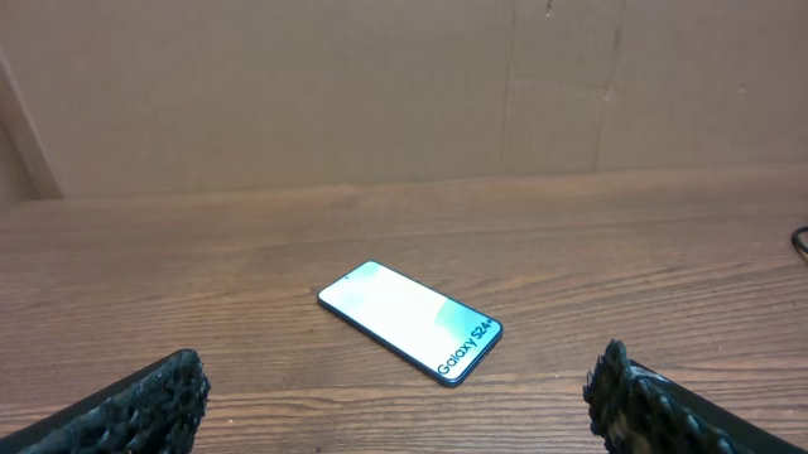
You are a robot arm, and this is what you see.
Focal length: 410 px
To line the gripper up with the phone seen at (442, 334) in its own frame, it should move 3 cm right and 15 cm down.
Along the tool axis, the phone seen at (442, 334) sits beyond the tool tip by 19 cm.
